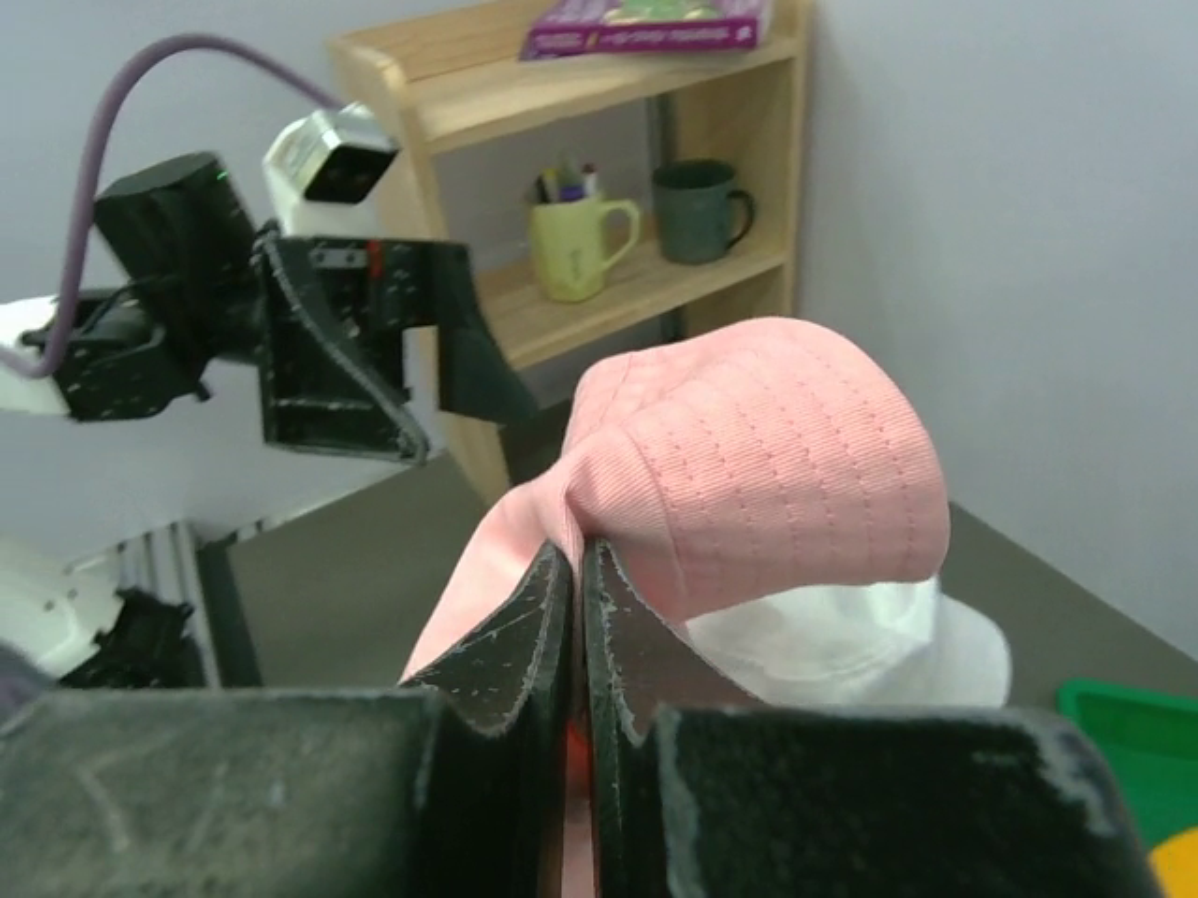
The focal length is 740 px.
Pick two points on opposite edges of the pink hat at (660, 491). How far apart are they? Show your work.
Actual span ≈ 6.6 cm
Edges: (635, 352), (683, 619)
Apparent span = √((683 − 635)² + (619 − 352)²) = 271 px
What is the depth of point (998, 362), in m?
0.675
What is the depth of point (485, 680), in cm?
7.9
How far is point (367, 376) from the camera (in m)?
0.335
